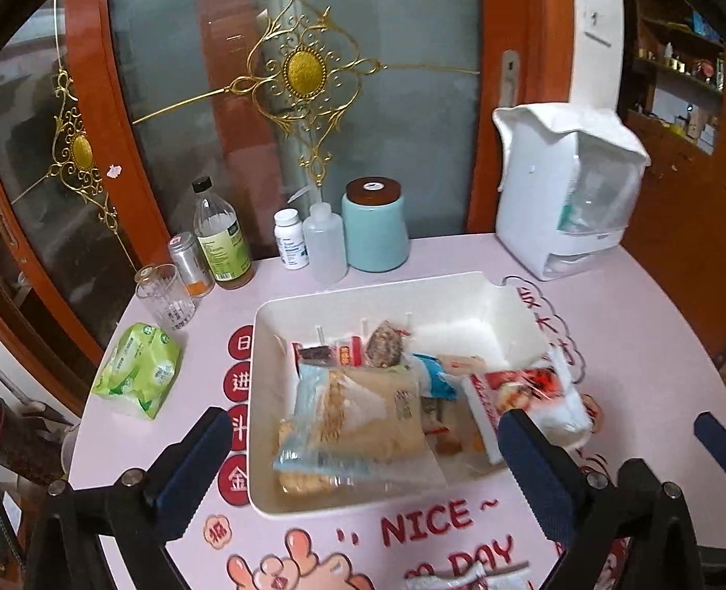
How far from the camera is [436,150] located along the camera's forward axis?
1.731 feet

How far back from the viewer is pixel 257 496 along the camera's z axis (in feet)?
0.690

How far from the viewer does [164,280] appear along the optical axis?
443 millimetres

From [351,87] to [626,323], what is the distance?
61.1cm

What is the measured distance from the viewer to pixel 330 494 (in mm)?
268

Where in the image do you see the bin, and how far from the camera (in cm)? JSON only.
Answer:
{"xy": [364, 295], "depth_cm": 38.1}

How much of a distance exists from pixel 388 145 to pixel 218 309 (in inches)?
15.88

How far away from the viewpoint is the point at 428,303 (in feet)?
1.330

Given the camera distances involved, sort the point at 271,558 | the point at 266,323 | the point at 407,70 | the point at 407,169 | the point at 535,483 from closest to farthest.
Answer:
the point at 535,483 < the point at 271,558 < the point at 266,323 < the point at 407,70 < the point at 407,169

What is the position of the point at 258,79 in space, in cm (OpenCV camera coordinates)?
(-15.9, -33.6, 38.7)

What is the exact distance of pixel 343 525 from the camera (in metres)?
0.251

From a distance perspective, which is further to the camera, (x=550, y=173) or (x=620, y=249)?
(x=620, y=249)

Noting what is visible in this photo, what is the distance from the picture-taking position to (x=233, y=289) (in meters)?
0.521

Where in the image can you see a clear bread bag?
(349, 415)

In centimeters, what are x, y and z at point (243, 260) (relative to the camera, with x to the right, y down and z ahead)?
(-19.9, -6.0, 50.3)

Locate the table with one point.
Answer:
[647, 333]

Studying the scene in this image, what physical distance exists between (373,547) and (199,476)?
25.2 cm

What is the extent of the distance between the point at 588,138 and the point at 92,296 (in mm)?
1091

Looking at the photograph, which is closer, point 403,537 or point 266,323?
point 403,537

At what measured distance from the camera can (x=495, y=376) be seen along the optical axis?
27.3cm
